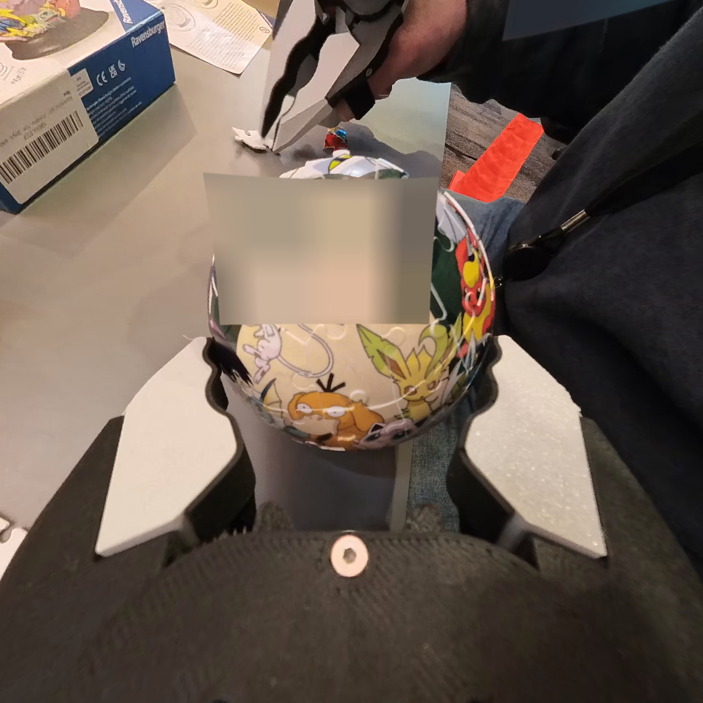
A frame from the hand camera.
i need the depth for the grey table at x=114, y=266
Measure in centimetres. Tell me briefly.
From the lens, the grey table at x=114, y=266 is about 19.1 cm away.
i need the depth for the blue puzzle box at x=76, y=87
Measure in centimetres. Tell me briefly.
From the lens, the blue puzzle box at x=76, y=87 is about 19.0 cm away.
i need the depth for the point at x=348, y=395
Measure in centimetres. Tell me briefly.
From the lens, the point at x=348, y=395 is about 9.3 cm away.
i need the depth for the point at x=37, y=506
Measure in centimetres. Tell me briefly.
From the lens, the point at x=37, y=506 is about 13.7 cm away.
